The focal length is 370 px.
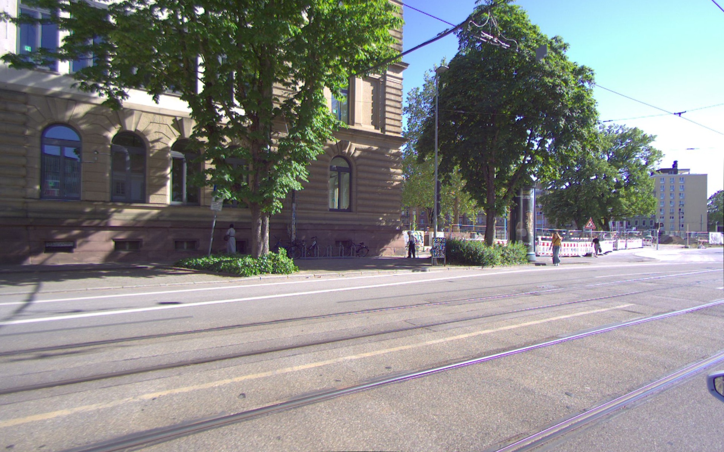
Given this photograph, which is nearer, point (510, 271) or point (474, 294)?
point (474, 294)

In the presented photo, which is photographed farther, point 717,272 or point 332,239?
point 332,239

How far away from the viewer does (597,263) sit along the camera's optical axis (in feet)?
62.6

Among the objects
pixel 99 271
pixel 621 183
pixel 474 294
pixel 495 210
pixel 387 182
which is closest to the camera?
pixel 474 294

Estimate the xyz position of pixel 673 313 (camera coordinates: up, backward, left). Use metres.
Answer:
(-1.52, -6.96, -5.79)

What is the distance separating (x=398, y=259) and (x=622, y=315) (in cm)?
1190

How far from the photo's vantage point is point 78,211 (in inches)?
582

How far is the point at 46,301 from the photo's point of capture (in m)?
7.38

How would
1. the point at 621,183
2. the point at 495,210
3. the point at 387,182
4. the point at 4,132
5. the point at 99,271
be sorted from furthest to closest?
the point at 621,183, the point at 387,182, the point at 495,210, the point at 4,132, the point at 99,271

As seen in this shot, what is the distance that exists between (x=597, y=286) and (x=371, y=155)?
14341mm

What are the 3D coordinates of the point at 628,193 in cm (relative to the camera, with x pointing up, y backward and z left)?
(562, -6158, -4365)

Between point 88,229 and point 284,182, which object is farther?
point 88,229

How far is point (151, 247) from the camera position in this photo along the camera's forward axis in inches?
630

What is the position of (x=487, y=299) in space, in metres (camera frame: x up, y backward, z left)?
(-1.48, -8.04, -2.66)

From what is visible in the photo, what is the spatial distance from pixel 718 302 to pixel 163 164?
19103 millimetres

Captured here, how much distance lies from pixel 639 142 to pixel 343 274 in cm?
7499

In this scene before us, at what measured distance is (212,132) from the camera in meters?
12.5

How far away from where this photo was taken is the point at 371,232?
21.7 m

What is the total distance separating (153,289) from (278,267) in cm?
434

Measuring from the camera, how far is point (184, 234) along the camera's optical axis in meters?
16.8

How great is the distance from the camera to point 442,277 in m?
12.1

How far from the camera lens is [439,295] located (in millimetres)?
8771

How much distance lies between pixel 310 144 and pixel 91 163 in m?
8.87
